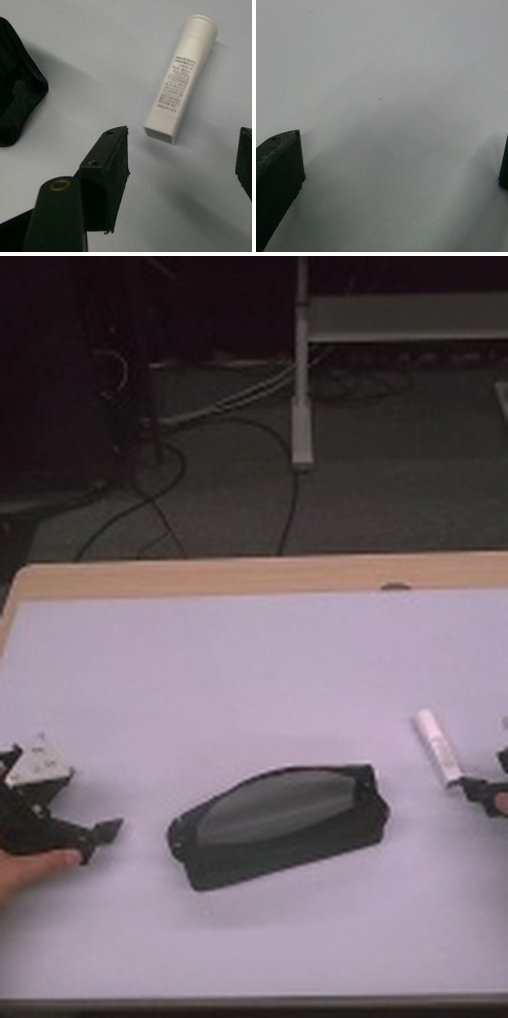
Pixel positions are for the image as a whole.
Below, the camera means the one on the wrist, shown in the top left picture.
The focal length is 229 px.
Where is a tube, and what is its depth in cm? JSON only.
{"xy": [179, 79], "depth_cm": 14.3}
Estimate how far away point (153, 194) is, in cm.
14.0
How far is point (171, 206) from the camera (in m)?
0.137
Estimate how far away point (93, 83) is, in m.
0.170
